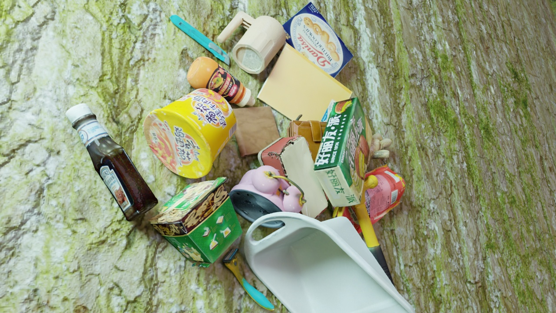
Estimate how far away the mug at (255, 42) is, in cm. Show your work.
Edge pixels: (276, 19), (237, 65)
Real size parallel to the image plane ≈ 13.1 cm
Size in the image = √((276 - 237)² + (65 - 19)²) = 60 px
Focal length ≈ 400 px
Distance = focal length · real size / size in the image = 400 · 13.1 / 60 = 87.3 cm
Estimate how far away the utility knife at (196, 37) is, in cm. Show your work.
Edge pixels: (171, 15), (230, 61)
Real size parallel to the image plane ≈ 15.6 cm
Size in the image = √((230 - 171)² + (61 - 15)²) = 75 px
Distance = focal length · real size / size in the image = 400 · 15.6 / 75 = 83.2 cm
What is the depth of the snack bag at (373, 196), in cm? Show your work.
Edge pixels: (397, 173), (351, 223)
Real size parallel to the image plane ≈ 15.9 cm
Size in the image = √((397 - 351)² + (223 - 173)²) = 68 px
Distance = focal length · real size / size in the image = 400 · 15.9 / 68 = 93.5 cm
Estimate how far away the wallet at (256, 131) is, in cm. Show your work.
Edge pixels: (256, 106), (256, 154)
Real size parallel to the image plane ≈ 10.0 cm
Size in the image = 154 - 106 = 48 px
Distance = focal length · real size / size in the image = 400 · 10.0 / 48 = 83.3 cm
